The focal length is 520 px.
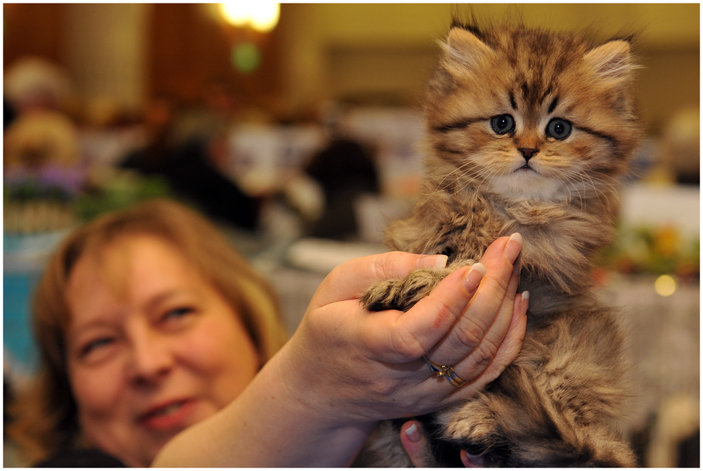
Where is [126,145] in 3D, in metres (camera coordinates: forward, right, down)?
(5.66, -2.46, -0.99)

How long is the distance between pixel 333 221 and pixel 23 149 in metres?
2.15

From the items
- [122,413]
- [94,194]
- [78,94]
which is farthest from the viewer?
[78,94]

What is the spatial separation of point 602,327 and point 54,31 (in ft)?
29.4

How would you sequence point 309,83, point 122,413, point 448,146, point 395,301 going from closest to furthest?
point 395,301 < point 448,146 < point 122,413 < point 309,83

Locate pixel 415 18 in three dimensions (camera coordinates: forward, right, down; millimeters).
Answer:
(8742, 1084, -3653)

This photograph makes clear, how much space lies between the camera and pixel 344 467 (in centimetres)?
105

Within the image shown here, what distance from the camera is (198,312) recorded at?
145 centimetres

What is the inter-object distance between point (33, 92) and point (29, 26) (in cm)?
366

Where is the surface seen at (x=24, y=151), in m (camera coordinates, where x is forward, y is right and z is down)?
(3.47, -2.19, -0.56)

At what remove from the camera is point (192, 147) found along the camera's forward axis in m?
4.02

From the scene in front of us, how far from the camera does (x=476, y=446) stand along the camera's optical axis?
0.78 metres

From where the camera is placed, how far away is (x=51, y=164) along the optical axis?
10.9 ft

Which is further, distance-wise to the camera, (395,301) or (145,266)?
(145,266)

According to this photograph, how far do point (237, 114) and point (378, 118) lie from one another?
1.74 m

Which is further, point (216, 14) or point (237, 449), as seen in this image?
point (216, 14)

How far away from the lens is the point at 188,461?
3.69ft

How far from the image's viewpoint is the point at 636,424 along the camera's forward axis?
1.98m

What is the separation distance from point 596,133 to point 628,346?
40 centimetres

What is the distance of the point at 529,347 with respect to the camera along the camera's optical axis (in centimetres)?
83

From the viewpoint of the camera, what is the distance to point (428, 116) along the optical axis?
3.16 ft

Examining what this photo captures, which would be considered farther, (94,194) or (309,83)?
(309,83)

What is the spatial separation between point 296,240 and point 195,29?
6.60 meters
